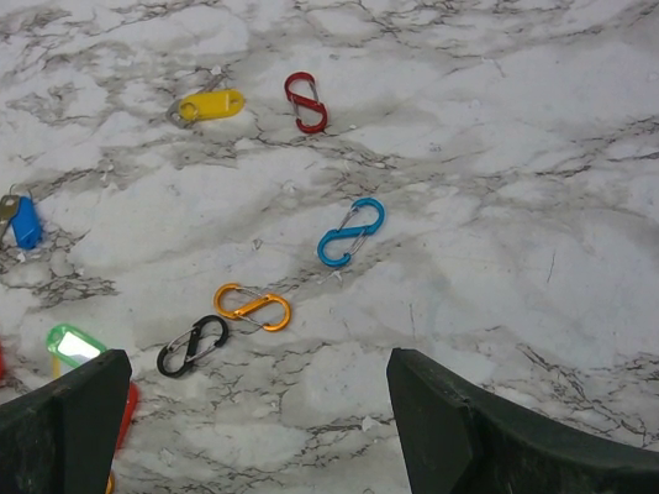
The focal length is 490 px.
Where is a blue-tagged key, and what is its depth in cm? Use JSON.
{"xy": [26, 227], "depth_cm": 36.3}
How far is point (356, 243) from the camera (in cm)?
30.1
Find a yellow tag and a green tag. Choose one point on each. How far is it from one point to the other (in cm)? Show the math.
Yellow tag: at (219, 104), depth ≈ 35.8 cm
Green tag: at (70, 345), depth ≈ 32.8 cm
Gap in the image plane ≈ 20.0 cm
Depth gap = 35.8 − 32.8 = 3.0 cm
Total distance = √(gap in the image plane² + depth gap²) = √(20.0² + 3.0²) = 20.2 cm
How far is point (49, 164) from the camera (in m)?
0.384
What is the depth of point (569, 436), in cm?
8.0
